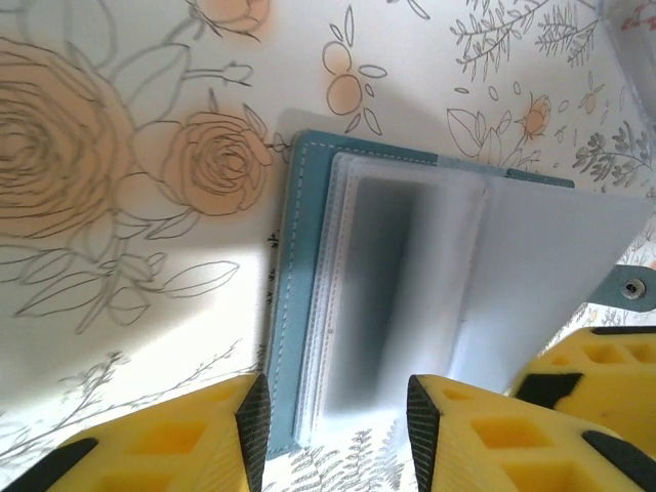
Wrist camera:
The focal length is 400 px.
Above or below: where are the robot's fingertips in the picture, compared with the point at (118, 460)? The robot's fingertips appear above the point at (118, 460) in the picture.
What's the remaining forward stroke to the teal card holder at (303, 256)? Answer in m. Approx. 0.036 metres.
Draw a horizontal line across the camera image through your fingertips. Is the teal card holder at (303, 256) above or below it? In the camera image, the teal card holder at (303, 256) is above the fingertips.
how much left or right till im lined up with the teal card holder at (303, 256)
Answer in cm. It's 1.0 centimetres left.
